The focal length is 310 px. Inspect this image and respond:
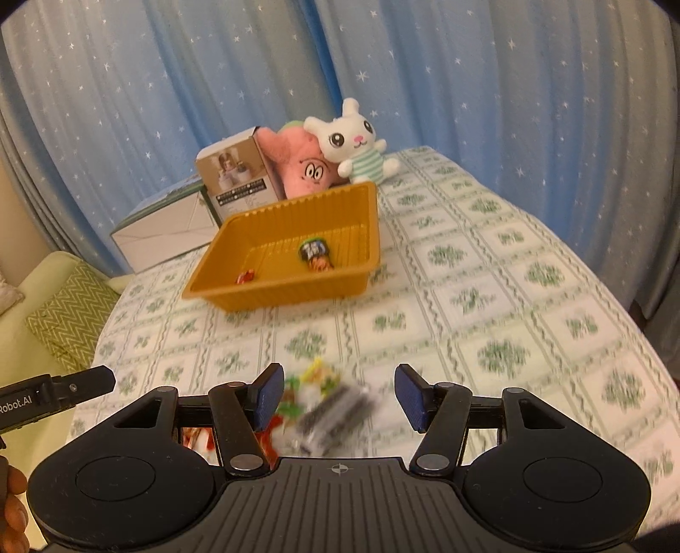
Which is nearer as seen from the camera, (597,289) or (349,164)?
(597,289)

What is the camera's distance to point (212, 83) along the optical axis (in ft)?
2.226

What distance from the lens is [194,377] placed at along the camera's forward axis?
1.213ft

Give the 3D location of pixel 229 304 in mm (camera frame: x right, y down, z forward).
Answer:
(-150, 15, 418)

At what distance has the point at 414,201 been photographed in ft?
1.721

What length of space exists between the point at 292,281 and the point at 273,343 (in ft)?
0.272

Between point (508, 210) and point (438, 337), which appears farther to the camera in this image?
point (508, 210)

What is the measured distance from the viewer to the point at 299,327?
1.258 ft

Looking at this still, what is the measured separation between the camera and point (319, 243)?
18.26 inches

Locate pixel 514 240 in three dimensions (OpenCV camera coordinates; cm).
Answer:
(23.9, -7.2, 38.4)

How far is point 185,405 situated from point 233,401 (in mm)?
16

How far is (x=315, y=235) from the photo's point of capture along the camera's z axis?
20.52 inches

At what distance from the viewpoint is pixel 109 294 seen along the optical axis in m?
1.097

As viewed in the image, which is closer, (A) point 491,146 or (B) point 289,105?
(B) point 289,105

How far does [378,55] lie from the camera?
22.75 inches

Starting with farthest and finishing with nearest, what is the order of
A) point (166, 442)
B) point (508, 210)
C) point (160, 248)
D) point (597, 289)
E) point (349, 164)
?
point (160, 248) → point (349, 164) → point (508, 210) → point (597, 289) → point (166, 442)

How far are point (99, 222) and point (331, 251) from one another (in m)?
1.214

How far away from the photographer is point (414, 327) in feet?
1.097

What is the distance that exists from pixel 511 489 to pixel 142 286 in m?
0.723

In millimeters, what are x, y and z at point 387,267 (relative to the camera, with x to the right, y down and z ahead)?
(63, -35, 419)

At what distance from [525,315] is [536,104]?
2.180 ft

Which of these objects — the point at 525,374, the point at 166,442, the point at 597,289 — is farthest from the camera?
the point at 597,289

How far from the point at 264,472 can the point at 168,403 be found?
0.127 ft
